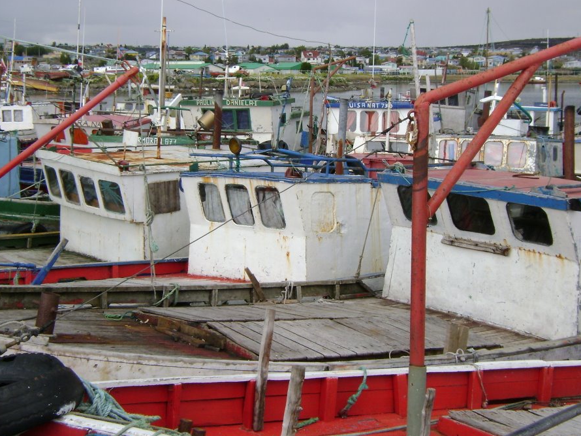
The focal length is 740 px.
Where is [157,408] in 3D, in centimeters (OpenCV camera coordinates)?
(-112, 160, 612)

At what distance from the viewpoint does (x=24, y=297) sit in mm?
9686

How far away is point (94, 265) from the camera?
42.8ft

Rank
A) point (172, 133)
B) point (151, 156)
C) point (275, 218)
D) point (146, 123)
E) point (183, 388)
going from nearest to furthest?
point (183, 388) → point (275, 218) → point (151, 156) → point (172, 133) → point (146, 123)

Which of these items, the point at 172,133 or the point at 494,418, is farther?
the point at 172,133

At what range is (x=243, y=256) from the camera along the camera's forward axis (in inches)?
474

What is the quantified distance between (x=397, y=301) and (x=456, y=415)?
4191mm

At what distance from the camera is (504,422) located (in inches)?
248

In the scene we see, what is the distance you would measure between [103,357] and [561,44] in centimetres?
503

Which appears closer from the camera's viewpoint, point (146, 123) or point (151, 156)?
point (151, 156)

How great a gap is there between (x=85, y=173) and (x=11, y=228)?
4770 millimetres

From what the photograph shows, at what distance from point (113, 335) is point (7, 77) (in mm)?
30501

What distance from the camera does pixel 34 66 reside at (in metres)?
61.6

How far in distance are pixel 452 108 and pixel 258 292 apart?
17019 mm

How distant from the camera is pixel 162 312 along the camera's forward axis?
910 centimetres

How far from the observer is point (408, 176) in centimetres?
1006

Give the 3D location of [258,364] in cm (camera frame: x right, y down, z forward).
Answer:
(-30, 136, 680)

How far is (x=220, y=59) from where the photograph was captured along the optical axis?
37.9 m

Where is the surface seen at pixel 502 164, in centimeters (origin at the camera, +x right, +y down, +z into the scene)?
(517, -130, 1807)

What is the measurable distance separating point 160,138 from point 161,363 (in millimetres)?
8520

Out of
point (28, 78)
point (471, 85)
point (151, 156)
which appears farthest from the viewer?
point (28, 78)

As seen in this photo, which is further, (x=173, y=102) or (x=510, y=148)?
(x=173, y=102)

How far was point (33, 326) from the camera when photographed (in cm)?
803
